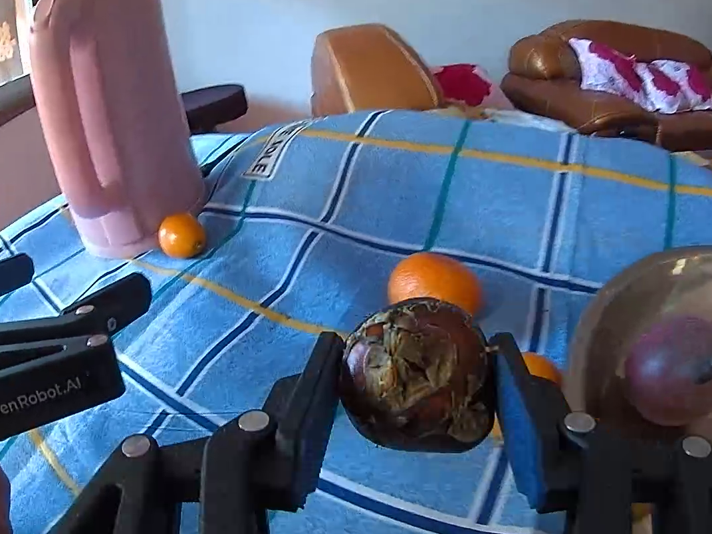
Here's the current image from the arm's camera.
Operator: If a scanner read the photo column by column starting from the right, which would it reach first: the purple fruit seen at (675, 369) or the dark brown round fruit seen at (417, 376)?
1. the purple fruit 2. the dark brown round fruit
Robot: 1. the purple fruit
Operator: Measuring each object's horizontal distance from the right edge of the image, which is closer, the purple fruit seen at (675, 369) or the dark brown round fruit seen at (417, 376)?
1. the dark brown round fruit 2. the purple fruit
Robot: 2. the purple fruit
